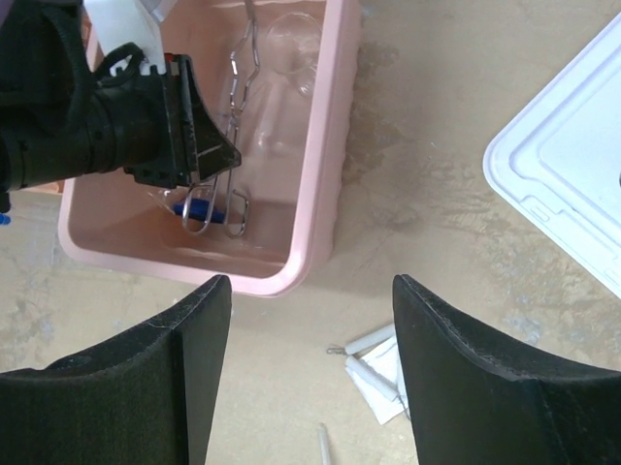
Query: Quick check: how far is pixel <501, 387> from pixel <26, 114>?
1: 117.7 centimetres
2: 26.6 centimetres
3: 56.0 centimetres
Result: 2: 26.6 centimetres
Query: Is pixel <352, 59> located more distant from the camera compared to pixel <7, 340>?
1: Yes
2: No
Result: 2: No
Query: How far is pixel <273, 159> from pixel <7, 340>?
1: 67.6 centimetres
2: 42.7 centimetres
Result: 2: 42.7 centimetres
